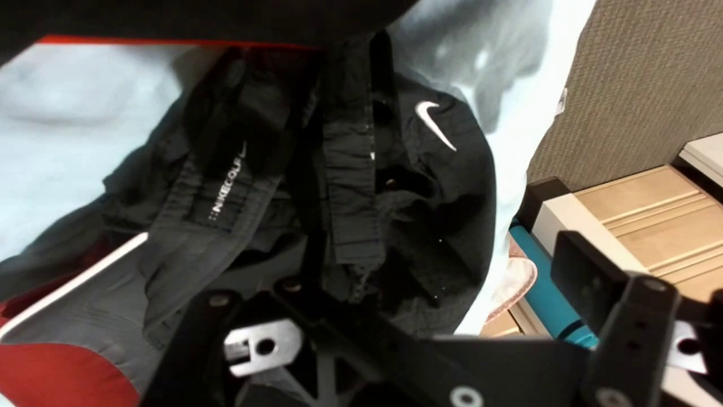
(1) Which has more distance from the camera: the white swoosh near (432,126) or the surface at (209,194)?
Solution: The white swoosh near (432,126).
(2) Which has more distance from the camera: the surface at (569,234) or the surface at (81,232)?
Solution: The surface at (81,232).
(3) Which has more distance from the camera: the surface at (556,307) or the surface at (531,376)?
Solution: The surface at (556,307).
